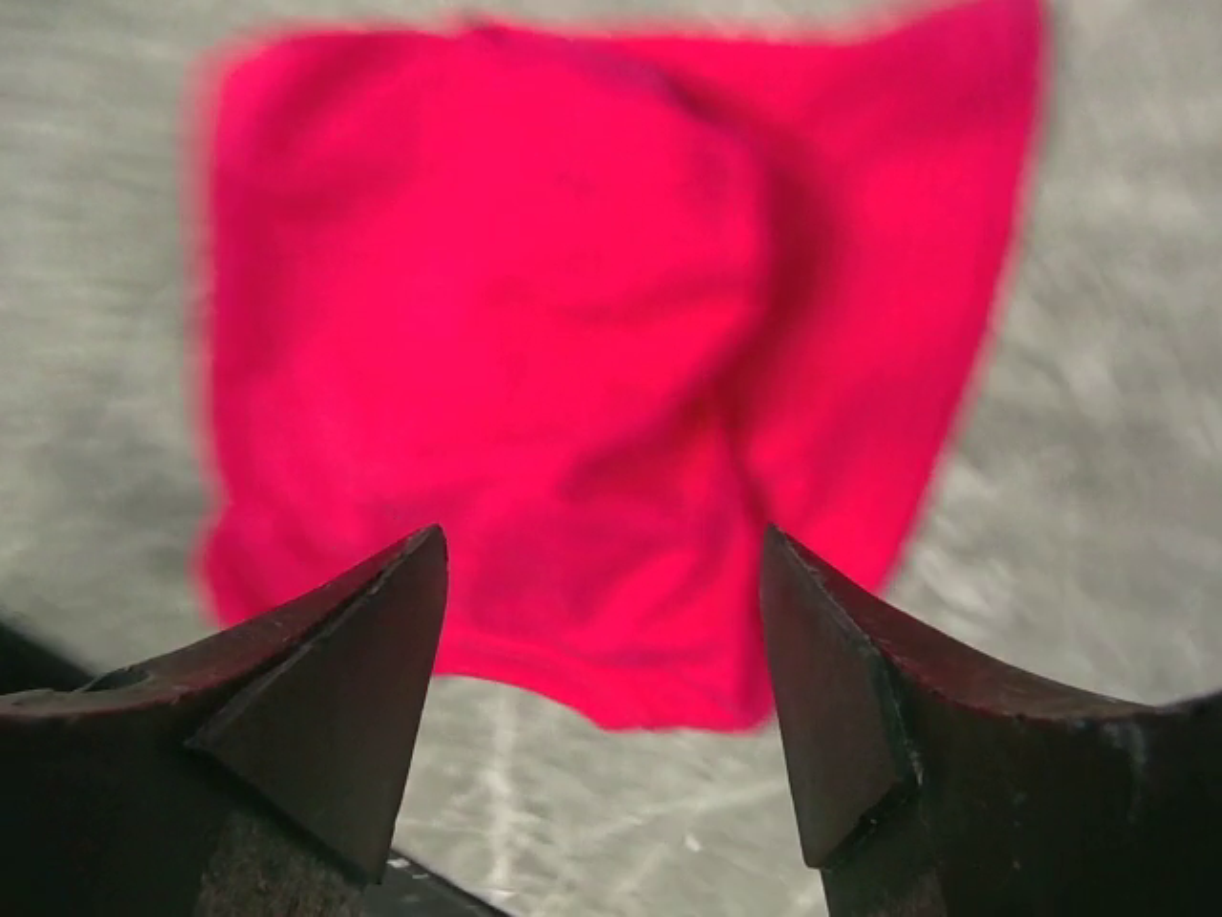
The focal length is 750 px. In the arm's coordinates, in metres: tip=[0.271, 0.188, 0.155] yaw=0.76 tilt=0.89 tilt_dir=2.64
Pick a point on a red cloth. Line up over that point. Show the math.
Red cloth: pixel (596, 304)
Going straight down, the gripper lands at: (751, 487)
Gap right in the image: about -0.045 m
Gap up in the image: about 0.065 m
Image right, in the arm's axes = (cos(yaw), sin(yaw)) = (cos(0.76), sin(0.76)) = (0.725, 0.689)
Image up, in the arm's axes = (-sin(yaw), cos(yaw)) = (-0.689, 0.725)
Move = gap right * image right + gap up * image up = -0.045 * (0.725, 0.689) + 0.065 * (-0.689, 0.725) = (-0.077, 0.016) m
Goal = tip + move = (0.271, 0.188) + (-0.077, 0.016) = (0.194, 0.204) m
Length of the move = sqrt((-0.077)^2 + 0.016^2) = 0.079 m
Lined up already (within 0.02 m)? 0.079 >= 0.02, so no
